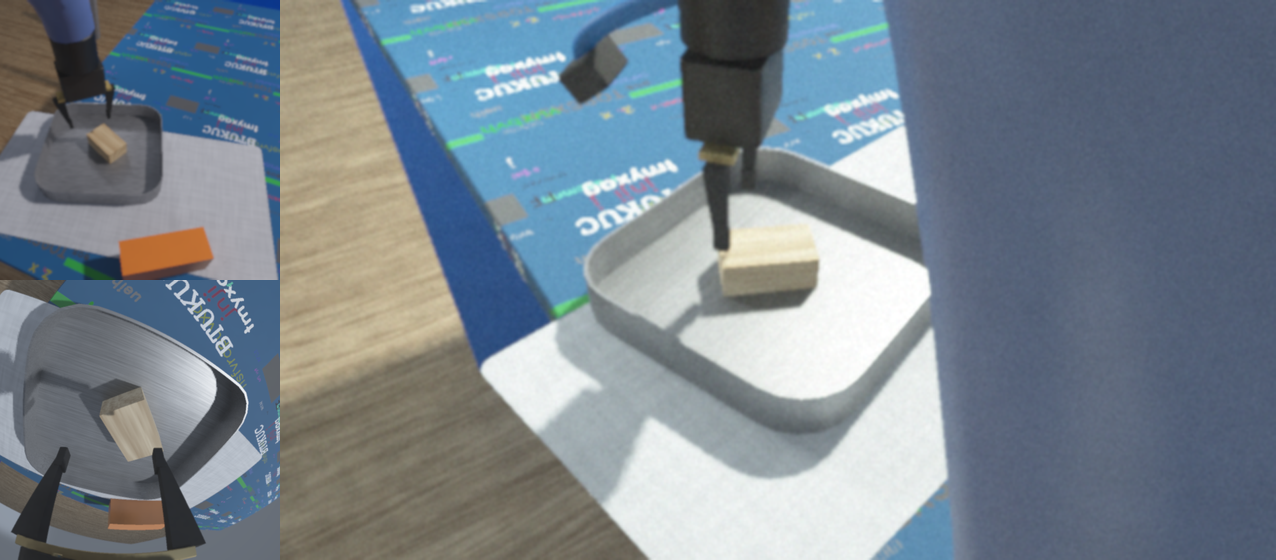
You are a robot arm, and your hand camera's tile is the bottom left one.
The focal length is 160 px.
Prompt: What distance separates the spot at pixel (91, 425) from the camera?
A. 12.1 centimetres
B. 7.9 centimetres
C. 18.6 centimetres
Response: C. 18.6 centimetres

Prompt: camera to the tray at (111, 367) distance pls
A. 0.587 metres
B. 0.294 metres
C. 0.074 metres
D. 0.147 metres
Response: D. 0.147 metres

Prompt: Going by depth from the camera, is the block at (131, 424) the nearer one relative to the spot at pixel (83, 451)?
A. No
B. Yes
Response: B. Yes

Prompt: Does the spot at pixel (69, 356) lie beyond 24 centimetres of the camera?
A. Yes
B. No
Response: B. No

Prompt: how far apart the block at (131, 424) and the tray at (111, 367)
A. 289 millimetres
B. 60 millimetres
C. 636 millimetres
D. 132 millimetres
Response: B. 60 millimetres

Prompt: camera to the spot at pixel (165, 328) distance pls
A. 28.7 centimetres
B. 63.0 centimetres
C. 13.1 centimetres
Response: C. 13.1 centimetres

